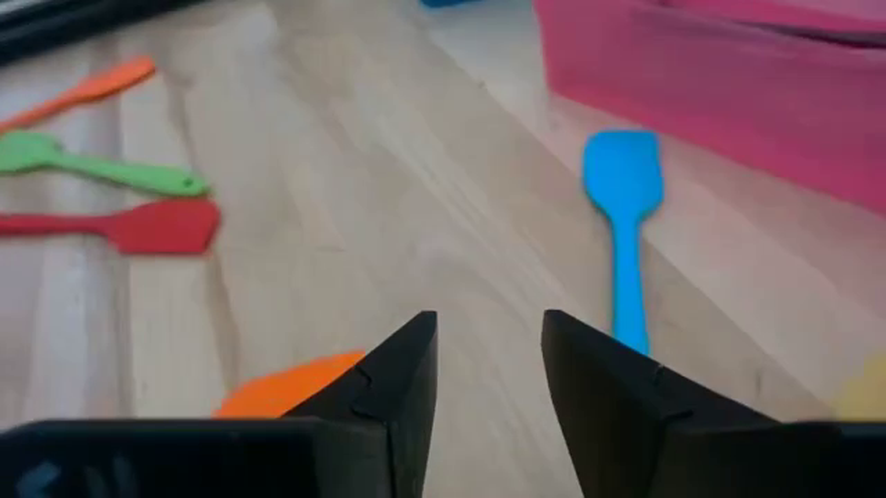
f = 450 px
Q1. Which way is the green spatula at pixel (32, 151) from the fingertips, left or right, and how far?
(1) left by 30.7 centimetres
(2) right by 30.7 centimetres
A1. 1

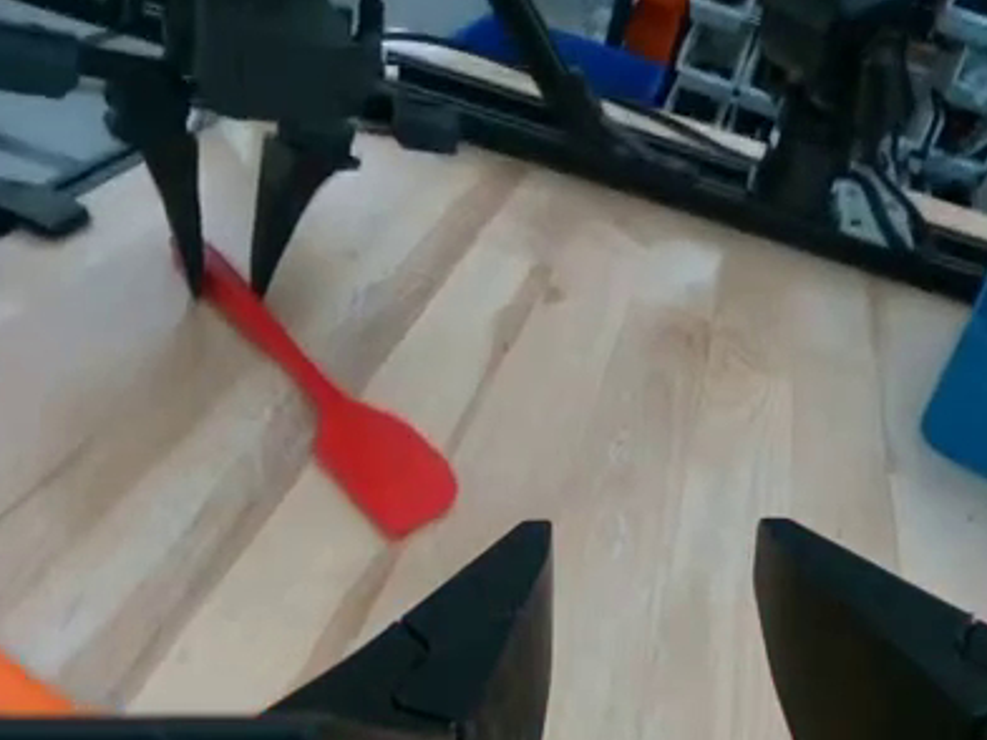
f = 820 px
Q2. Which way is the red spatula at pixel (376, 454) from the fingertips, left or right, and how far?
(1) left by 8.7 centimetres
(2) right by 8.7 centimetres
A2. 1

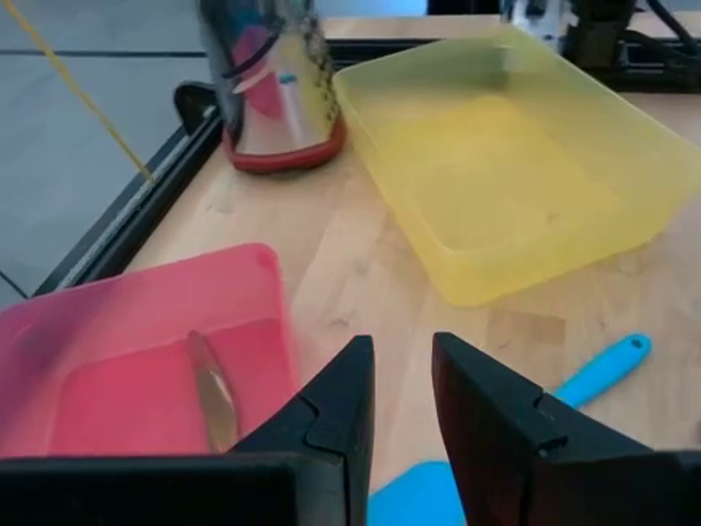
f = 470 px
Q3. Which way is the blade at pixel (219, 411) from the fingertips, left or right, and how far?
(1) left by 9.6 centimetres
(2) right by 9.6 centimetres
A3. 1

